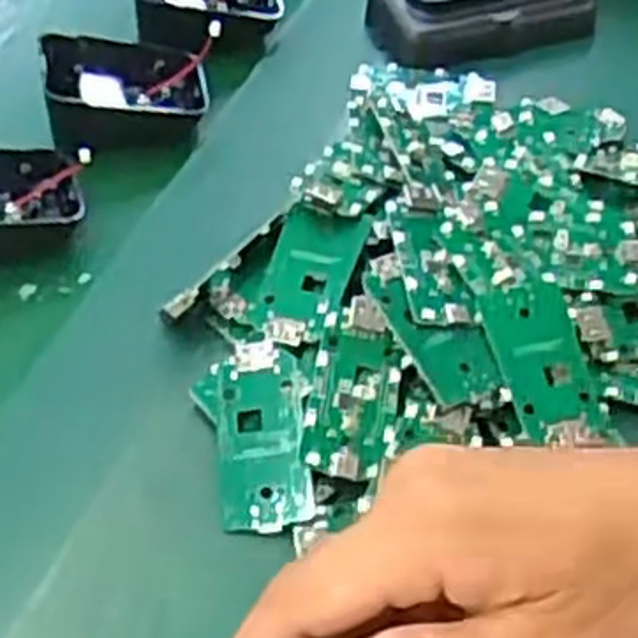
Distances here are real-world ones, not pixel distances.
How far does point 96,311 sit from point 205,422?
7.5 cm

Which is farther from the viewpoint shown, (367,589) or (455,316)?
(455,316)

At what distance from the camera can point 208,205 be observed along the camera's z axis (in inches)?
19.03

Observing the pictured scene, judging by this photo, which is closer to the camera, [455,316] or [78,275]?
[455,316]

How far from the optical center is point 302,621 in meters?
0.26

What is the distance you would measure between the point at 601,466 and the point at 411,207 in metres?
0.17

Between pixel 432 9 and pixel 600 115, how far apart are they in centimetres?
9.1

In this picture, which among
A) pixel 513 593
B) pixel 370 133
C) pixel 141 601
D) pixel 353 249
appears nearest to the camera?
pixel 513 593

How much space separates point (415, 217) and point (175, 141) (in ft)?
0.41

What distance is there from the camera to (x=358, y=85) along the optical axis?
1.649 ft

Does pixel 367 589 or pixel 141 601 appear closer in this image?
pixel 367 589

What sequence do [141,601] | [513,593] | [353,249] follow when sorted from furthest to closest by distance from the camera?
[353,249] > [141,601] > [513,593]

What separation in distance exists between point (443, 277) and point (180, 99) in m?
0.17

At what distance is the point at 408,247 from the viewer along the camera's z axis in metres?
0.41

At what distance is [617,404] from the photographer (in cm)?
40.2

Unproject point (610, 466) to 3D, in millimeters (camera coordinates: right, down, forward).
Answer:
(73, 37, 274)

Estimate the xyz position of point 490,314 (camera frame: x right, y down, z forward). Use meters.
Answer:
(0.062, -0.002, 0.397)

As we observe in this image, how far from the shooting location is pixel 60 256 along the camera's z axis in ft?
1.47

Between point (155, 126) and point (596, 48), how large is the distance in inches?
8.53

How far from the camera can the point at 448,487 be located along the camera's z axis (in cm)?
25.9

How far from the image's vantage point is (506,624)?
0.25 meters

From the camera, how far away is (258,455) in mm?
379

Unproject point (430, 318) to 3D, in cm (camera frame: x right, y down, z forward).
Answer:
(4.0, 0.0, 39.3)
